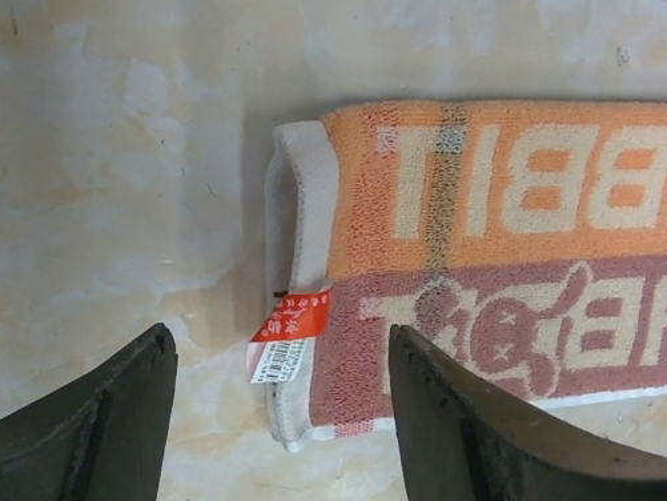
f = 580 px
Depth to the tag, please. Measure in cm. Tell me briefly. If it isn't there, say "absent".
Around 18.7 centimetres.

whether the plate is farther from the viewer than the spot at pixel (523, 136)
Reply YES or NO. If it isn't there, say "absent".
absent

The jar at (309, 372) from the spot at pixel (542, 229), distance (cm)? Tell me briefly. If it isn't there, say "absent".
absent

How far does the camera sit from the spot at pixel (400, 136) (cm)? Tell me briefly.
20.2 centimetres or so.

